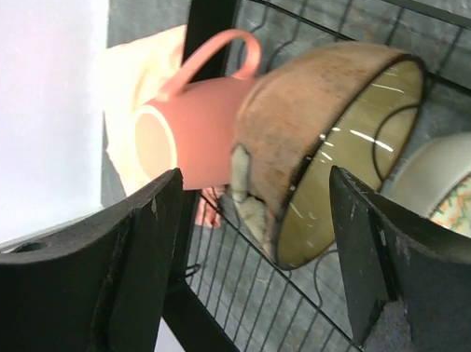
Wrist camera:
The rack near <230, 301> sits, compared with the brown bowl near <339, 105>, to the left in the photo.
Horizontally in the image, the brown bowl near <339, 105> is, relative to the pink mug, to the right.
Judged by distance to the camera, the brown bowl near <339, 105> versus the rack near <230, 301> is closer.
For the rack near <230, 301> versus the pink mug in the camera frame, the vertical direction is down.
Pushing the rack near <230, 301> to the pink mug moves it, in depth from the camera, closer
Sliding the rack near <230, 301> over to the brown bowl near <339, 105> would move it in the image in this vertical direction: up.
